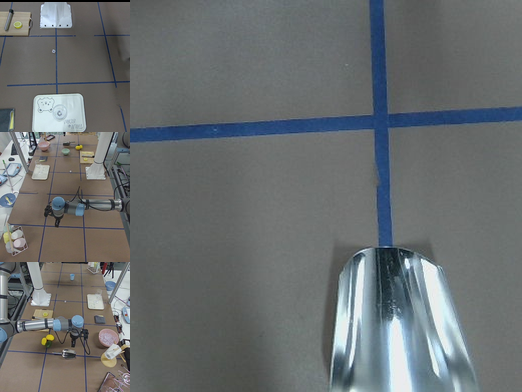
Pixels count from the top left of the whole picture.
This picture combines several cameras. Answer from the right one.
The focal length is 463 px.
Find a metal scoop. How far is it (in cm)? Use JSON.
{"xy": [405, 359], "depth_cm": 31.3}
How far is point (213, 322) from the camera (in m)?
0.341
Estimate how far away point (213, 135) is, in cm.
33.5
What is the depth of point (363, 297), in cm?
32.2
